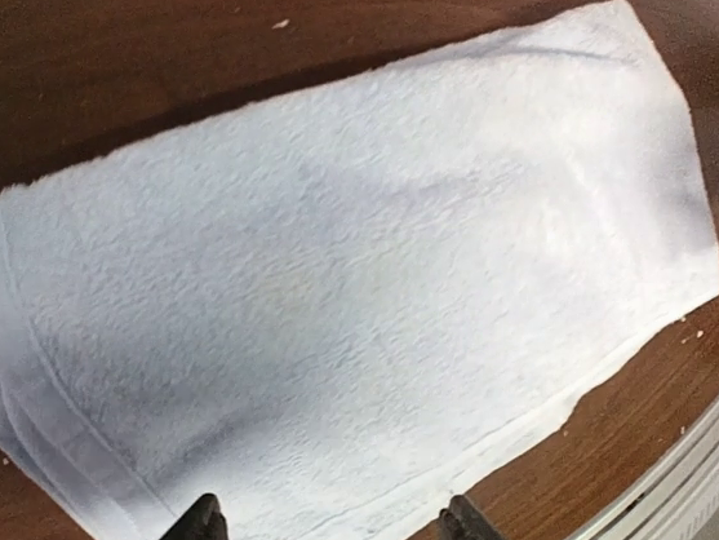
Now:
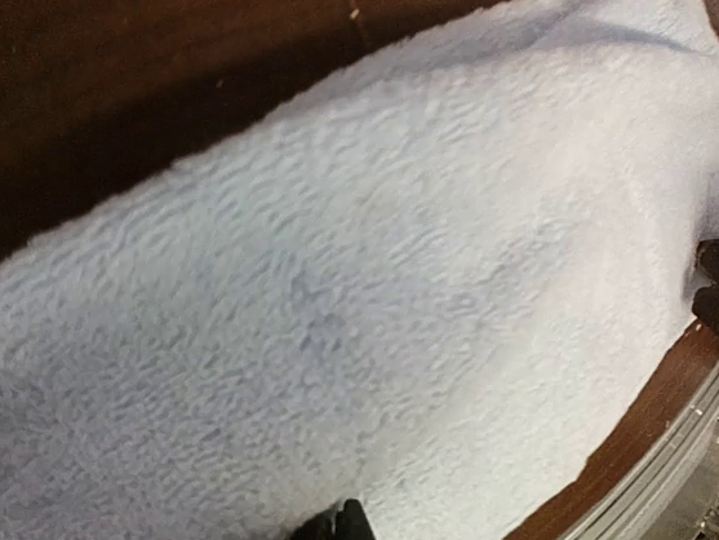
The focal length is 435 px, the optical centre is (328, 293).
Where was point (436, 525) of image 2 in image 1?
[416, 486]
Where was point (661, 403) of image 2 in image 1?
[667, 409]
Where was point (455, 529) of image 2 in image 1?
[435, 493]
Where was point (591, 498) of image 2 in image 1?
[599, 498]
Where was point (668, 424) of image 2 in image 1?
[683, 430]
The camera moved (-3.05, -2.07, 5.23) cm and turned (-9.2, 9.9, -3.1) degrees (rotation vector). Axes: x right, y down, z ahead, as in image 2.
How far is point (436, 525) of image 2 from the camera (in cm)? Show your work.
Same point in image 1: (416, 486)
Lens distortion: too large to triangulate
Depth by eye ≈ 11.8 cm
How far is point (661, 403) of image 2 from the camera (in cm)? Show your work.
Same point in image 1: (667, 409)
Lens distortion: too large to triangulate
Depth by eye ≈ 20.8 cm
